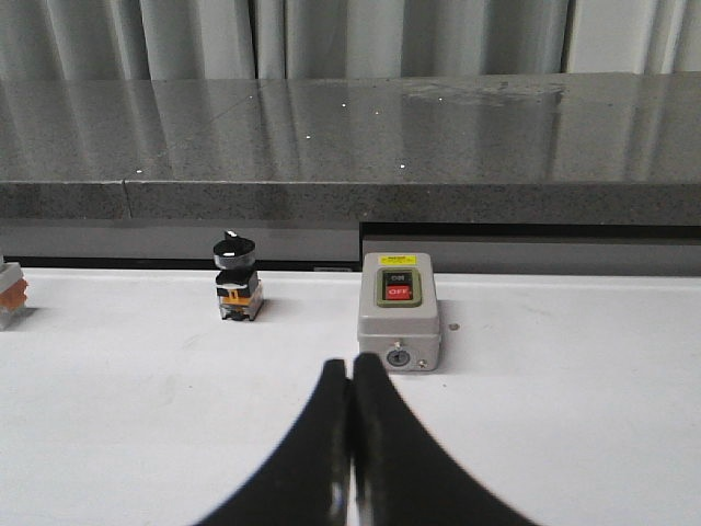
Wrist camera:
The depth of point (484, 156) is 55.3 cm.
The depth of point (471, 59) is 104.5 cm.
The depth of point (229, 420) is 35.9 cm.
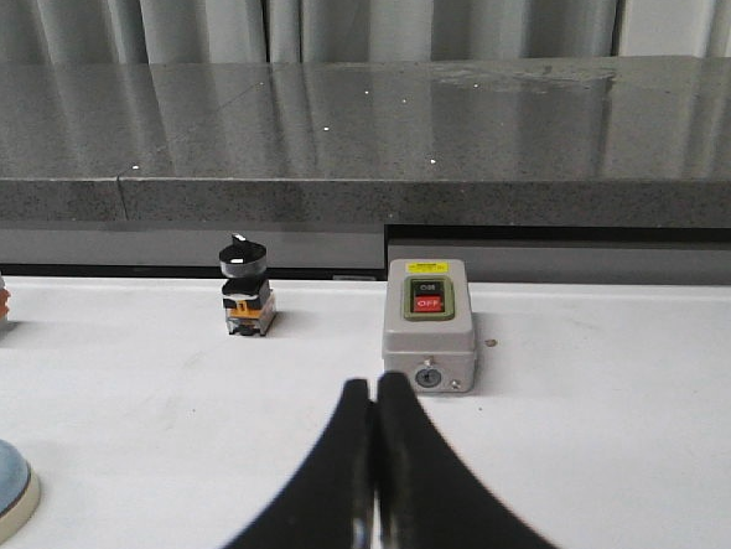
The depth of point (275, 179) is 49.9 cm.
The depth of point (561, 459) is 34.6 cm.
The depth of point (295, 65) is 101.9 cm.
